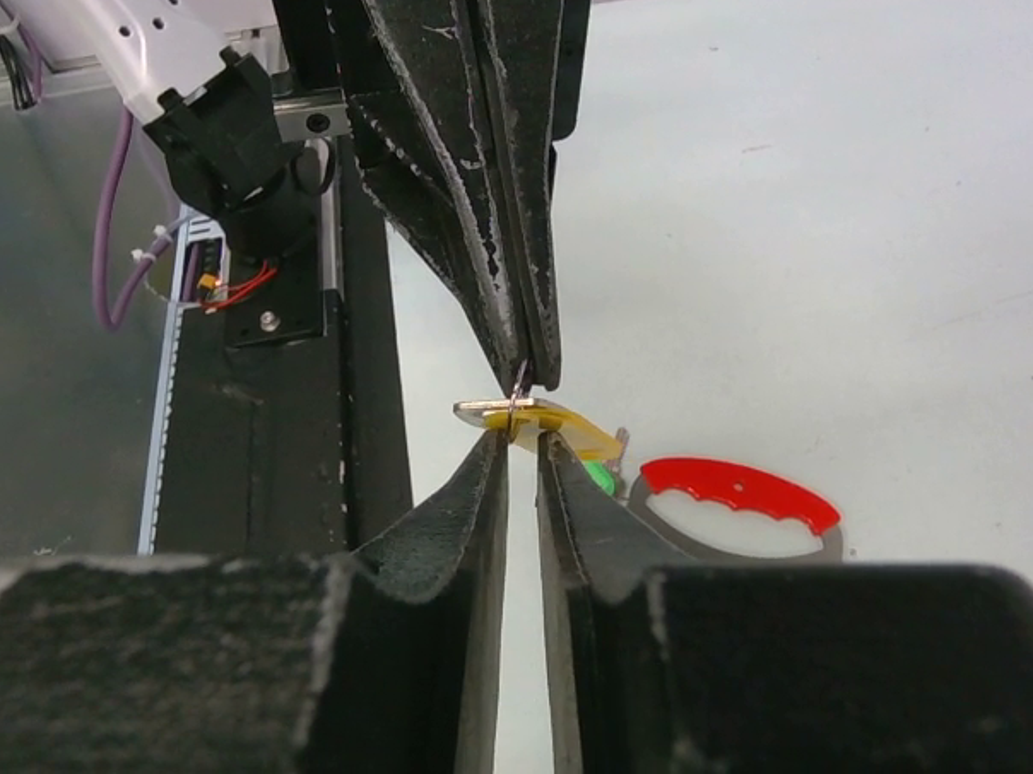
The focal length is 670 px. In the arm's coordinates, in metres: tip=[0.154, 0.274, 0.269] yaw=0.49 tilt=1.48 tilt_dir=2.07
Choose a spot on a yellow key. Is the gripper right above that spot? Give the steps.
Yellow key: pixel (537, 416)
Going straight down, the gripper lands at: (522, 442)
Gap right in the image: about 0.004 m
Gap up in the image: about 0.001 m
Image right, in the arm's axes = (cos(yaw), sin(yaw)) = (cos(0.49), sin(0.49)) = (0.882, 0.471)
Image up, in the arm's axes = (-sin(yaw), cos(yaw)) = (-0.471, 0.882)
Move = gap right * image right + gap up * image up = 0.004 * (0.882, 0.471) + 0.001 * (-0.471, 0.882) = (0.003, 0.003) m
Goal = tip + move = (0.154, 0.274) + (0.003, 0.003) = (0.157, 0.277) m
Distance to move = sqrt(0.003^2 + 0.003^2) = 0.004 m
Lined up (within 0.02 m)? 0.004 < 0.02, so yes
